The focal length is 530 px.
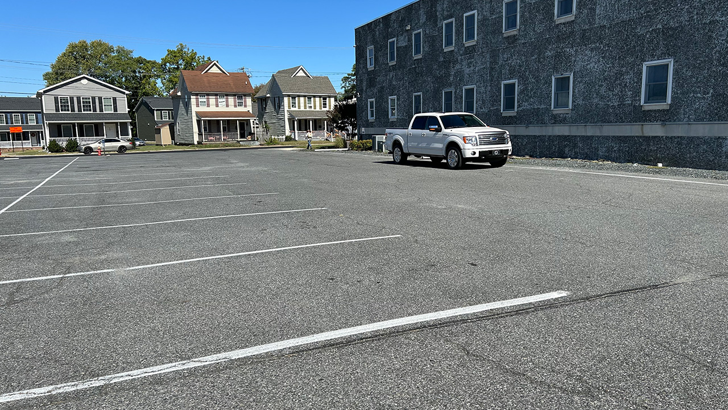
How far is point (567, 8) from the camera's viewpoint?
21641mm

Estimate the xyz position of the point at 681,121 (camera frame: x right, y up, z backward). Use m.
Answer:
(10.57, 2.77, -17.70)

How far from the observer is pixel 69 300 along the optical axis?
5.15 meters

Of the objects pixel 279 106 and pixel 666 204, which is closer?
pixel 666 204

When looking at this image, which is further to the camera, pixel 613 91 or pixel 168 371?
pixel 613 91

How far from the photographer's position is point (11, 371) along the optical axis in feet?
11.9

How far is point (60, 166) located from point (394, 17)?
838 inches

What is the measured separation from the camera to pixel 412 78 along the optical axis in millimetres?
32281

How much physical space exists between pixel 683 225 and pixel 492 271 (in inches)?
164

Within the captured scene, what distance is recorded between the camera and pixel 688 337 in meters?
3.96

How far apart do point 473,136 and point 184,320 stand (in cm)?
1520

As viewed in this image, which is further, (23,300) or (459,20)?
(459,20)

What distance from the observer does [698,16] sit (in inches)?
668

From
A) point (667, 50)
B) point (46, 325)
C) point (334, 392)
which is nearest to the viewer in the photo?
point (334, 392)

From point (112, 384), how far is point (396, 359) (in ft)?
6.12

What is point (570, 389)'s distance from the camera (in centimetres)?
326

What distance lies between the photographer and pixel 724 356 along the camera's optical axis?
3.65m

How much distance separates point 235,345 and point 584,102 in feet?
66.9

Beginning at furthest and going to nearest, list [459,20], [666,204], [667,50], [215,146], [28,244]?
[215,146], [459,20], [667,50], [666,204], [28,244]

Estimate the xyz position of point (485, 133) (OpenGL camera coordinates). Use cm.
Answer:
(425, 249, -1853)

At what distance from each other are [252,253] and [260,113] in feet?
219

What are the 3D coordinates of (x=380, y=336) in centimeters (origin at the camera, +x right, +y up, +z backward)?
(13, -102, -412)

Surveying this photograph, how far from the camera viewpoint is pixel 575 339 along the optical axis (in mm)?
3988
